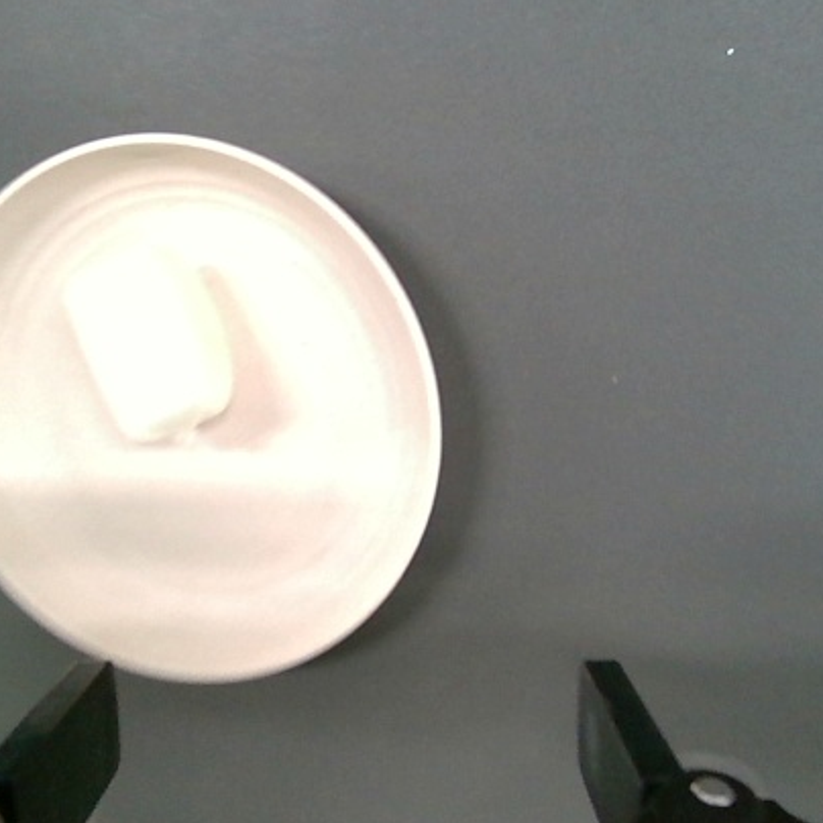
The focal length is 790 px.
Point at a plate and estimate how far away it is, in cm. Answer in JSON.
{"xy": [218, 555], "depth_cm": 30.3}
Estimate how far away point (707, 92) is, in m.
0.247
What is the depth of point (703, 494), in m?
0.270
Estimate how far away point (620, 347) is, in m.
0.267
